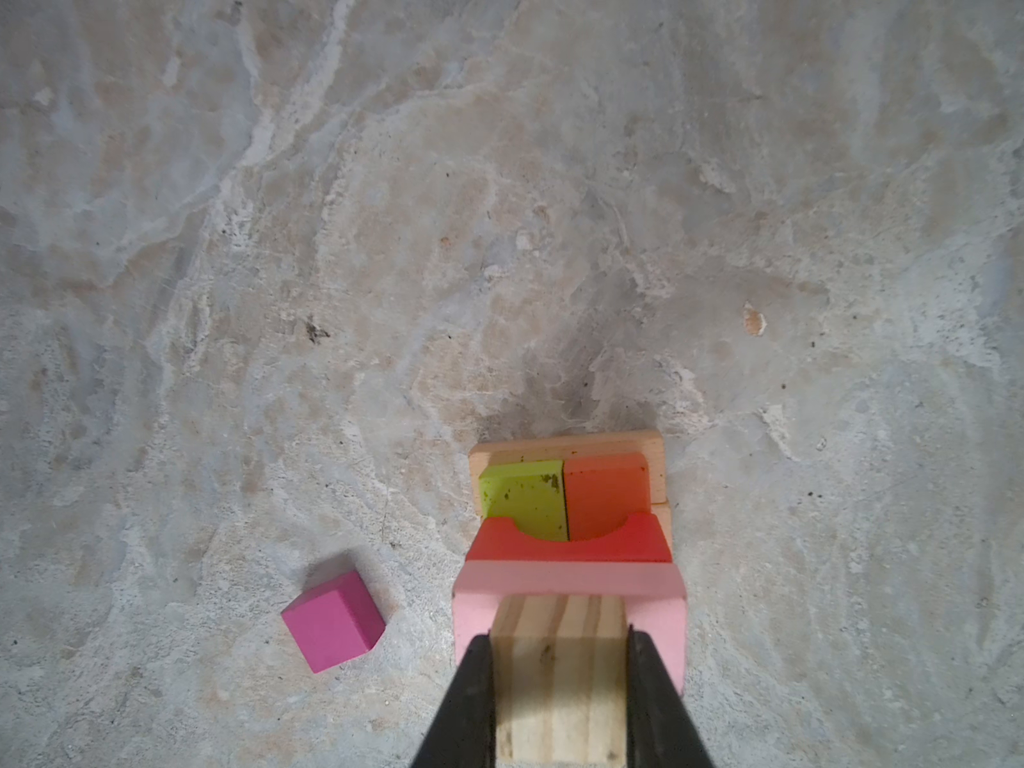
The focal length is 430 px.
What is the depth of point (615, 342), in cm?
17.1
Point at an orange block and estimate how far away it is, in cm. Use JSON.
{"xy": [605, 481], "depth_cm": 15.0}
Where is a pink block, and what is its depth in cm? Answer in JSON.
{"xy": [336, 622], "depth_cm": 18.2}
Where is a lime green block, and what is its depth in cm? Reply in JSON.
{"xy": [519, 489], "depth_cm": 15.3}
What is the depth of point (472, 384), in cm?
17.7
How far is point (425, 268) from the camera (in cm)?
17.0
